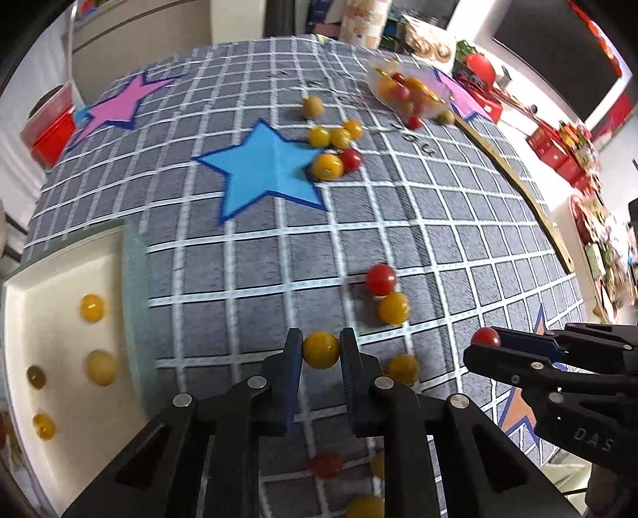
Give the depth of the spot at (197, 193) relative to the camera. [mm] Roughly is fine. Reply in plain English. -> Approximately 181 millimeters.
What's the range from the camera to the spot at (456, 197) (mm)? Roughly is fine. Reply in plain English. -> 223 millimeters.
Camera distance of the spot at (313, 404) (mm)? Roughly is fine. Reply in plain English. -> The depth is 140 millimeters.
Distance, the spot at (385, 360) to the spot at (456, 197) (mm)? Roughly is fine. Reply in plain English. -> ~183 millimeters
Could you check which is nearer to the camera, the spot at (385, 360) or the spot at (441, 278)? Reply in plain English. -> The spot at (385, 360).
